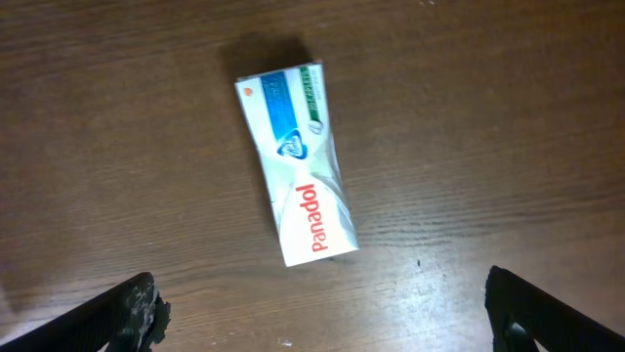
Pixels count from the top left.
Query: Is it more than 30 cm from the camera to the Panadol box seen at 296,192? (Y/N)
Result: N
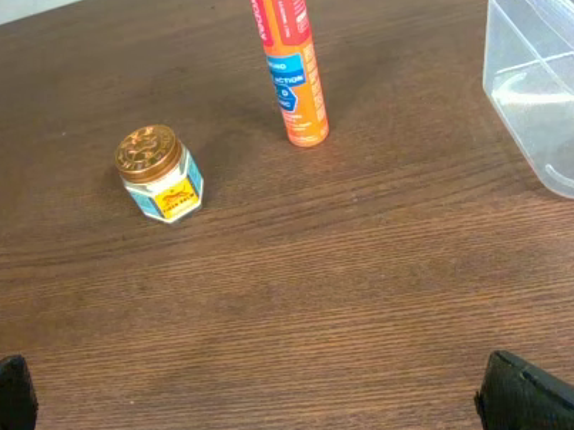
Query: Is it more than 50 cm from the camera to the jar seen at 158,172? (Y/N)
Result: N
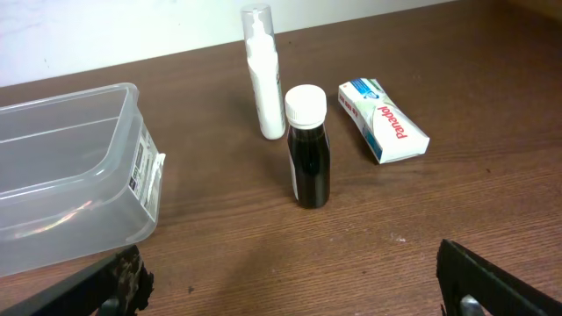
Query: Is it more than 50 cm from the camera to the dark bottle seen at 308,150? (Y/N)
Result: N
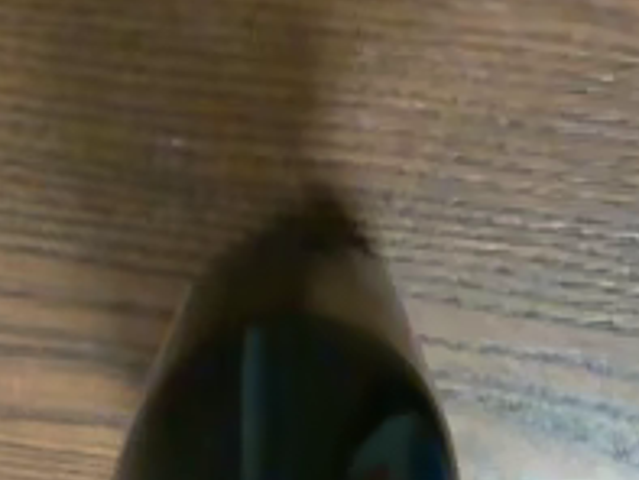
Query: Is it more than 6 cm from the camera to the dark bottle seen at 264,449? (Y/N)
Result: Y
